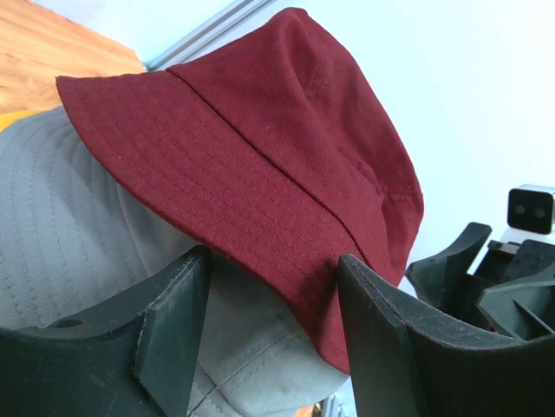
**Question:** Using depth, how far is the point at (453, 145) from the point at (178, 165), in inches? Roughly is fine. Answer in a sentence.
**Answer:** The Euclidean distance from the point at (453, 145) to the point at (178, 165) measures 25 inches.

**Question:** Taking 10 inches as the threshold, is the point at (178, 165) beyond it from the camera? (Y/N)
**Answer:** N.

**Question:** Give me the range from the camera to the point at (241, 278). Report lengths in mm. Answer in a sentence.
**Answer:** The estimated depth of the point at (241, 278) from the camera is 156 millimetres.

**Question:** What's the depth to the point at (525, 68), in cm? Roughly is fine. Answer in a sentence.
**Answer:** Measured from the camera, the point at (525, 68) is 61 centimetres away.

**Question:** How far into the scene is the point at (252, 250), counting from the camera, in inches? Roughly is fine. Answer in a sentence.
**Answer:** The point at (252, 250) is at a depth of 5 inches.

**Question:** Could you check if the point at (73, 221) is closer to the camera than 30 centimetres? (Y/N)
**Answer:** Y.

